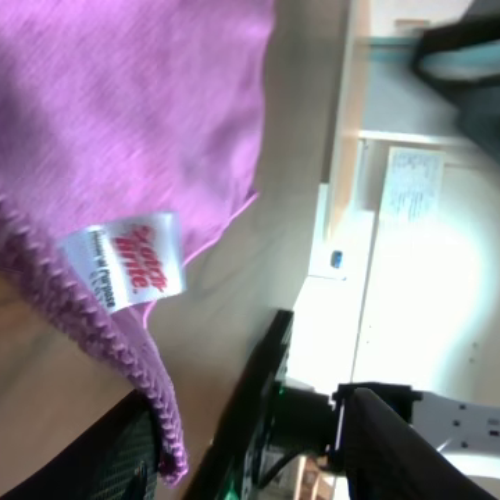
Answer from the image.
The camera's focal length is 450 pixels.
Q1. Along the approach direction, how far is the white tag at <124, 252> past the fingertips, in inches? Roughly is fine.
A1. 3 inches

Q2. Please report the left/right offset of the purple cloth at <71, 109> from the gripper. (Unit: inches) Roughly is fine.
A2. 2 inches left

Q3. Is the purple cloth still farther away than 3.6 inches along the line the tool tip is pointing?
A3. Nope

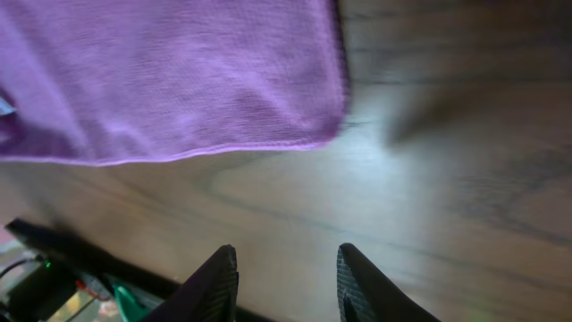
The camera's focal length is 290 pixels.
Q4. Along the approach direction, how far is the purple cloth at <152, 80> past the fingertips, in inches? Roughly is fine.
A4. 3 inches

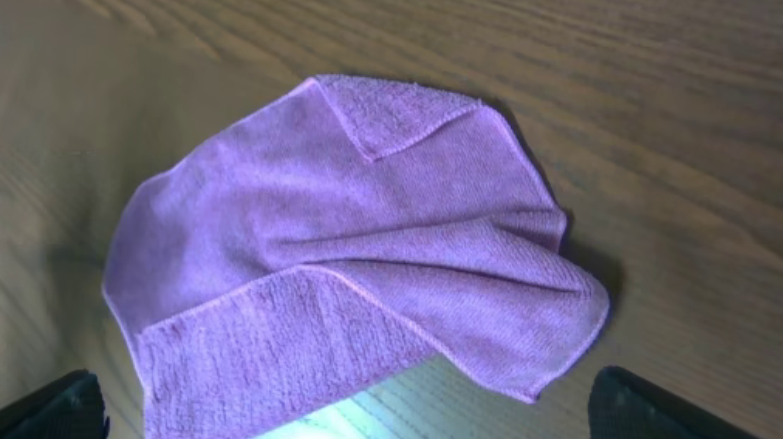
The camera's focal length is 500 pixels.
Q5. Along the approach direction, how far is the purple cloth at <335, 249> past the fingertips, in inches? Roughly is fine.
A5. 8 inches

